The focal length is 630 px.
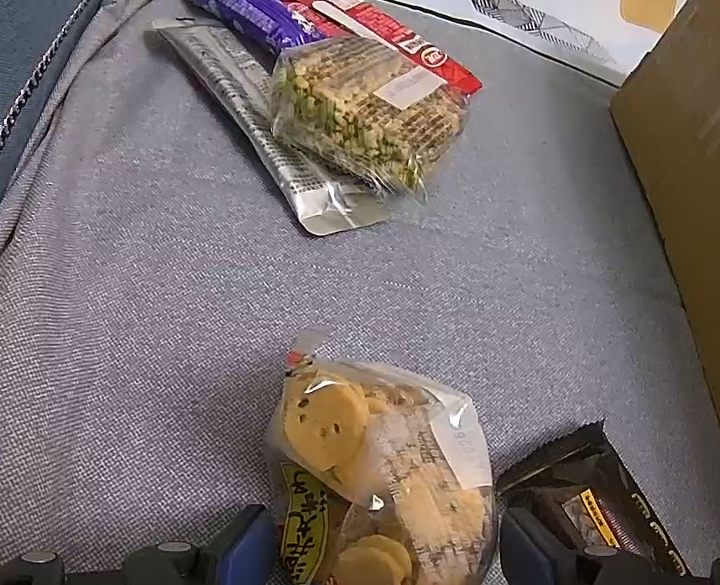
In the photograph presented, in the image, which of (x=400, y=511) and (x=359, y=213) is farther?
(x=359, y=213)

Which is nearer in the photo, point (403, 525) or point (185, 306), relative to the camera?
point (403, 525)

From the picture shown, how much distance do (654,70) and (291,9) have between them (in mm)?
221

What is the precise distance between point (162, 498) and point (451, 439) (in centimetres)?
8.1

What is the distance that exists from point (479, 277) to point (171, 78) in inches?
6.72

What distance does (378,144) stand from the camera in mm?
238

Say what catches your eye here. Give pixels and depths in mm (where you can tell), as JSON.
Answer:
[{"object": "silver pack", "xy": [266, 142], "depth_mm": 245}, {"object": "red pack", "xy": [409, 37]}, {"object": "purple bar", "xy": [241, 7], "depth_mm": 298}, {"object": "green nut-brittle pack", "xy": [367, 112], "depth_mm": 237}]

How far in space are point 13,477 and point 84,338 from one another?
0.170 ft

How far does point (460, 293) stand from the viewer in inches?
9.37

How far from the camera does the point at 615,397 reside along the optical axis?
23.2cm

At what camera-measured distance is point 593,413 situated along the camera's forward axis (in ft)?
0.733

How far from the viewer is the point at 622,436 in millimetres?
221

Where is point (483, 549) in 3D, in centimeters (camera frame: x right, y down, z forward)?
(2.6, 5.4, 12.2)

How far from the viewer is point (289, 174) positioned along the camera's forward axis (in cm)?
24.0

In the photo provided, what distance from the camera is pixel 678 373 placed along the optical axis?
0.254 metres

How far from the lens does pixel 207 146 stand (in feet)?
0.825

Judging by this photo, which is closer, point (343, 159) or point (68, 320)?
point (68, 320)

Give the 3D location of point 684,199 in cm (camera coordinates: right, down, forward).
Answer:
(17.1, -5.4, 29.9)
